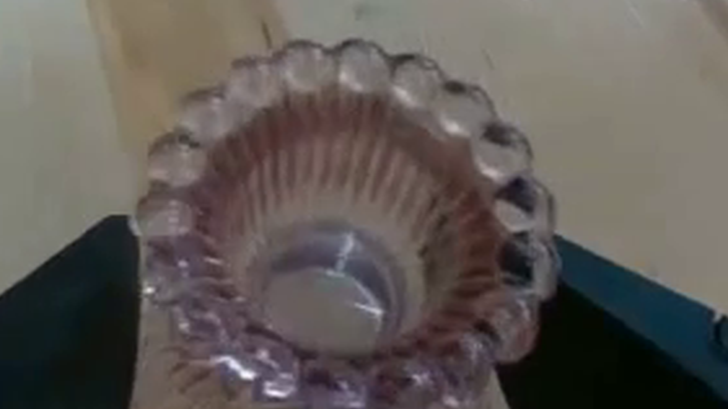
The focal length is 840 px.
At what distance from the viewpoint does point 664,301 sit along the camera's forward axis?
0.085 metres

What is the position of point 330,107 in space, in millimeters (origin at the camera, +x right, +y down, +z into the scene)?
(-4, -10, 87)

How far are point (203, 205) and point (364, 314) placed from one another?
0.088 ft

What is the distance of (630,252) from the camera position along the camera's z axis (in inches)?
7.10

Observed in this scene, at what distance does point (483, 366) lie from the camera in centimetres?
8.0

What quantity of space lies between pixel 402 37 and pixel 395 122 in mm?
114

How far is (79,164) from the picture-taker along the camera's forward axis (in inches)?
6.81

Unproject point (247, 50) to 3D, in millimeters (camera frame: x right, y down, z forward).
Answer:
(-27, -36, 191)

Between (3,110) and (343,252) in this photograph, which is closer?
(343,252)

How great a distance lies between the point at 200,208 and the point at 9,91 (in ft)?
0.394

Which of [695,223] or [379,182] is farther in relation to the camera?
[695,223]

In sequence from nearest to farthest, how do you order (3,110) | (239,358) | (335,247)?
(239,358) < (335,247) < (3,110)

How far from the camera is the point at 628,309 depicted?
3.27 inches

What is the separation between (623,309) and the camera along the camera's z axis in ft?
0.272

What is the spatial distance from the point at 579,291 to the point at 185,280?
0.039 m

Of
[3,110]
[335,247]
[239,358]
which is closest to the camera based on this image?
[239,358]

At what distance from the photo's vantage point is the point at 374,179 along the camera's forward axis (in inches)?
3.65

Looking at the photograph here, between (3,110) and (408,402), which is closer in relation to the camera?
(408,402)

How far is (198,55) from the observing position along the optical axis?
0.619 ft

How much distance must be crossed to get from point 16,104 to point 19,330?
12.1cm

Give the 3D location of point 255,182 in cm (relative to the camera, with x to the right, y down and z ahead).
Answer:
(-1.2, -0.2, 8.8)

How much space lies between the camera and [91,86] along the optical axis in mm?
181
